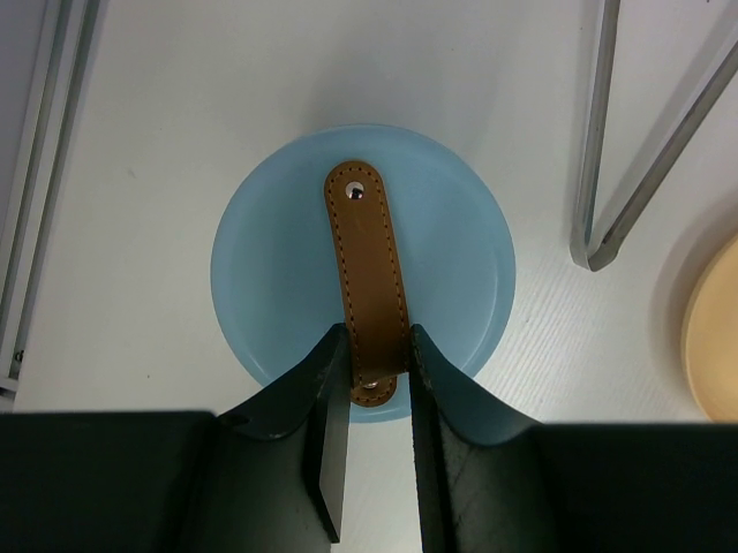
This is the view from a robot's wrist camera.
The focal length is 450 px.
Calculate the distance from the surface at column 310, row 247 to the surface at column 228, row 365. I need it in centimetres.
23.3 cm

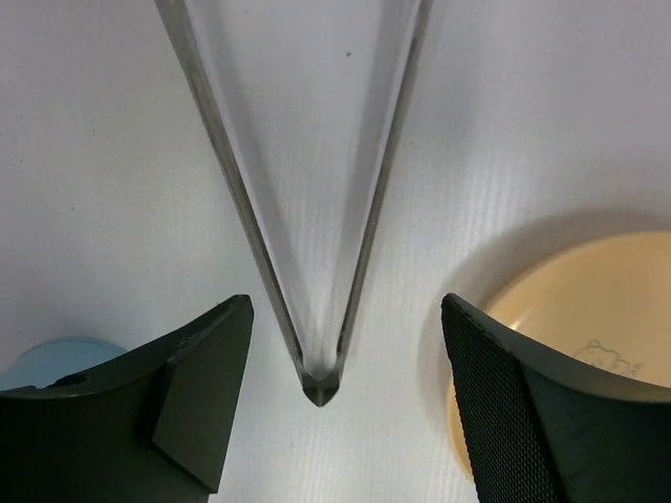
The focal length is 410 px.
Calculate the distance from the surface at column 94, row 418 to the surface at column 220, row 153. I need it in centimetres.
17.2 cm

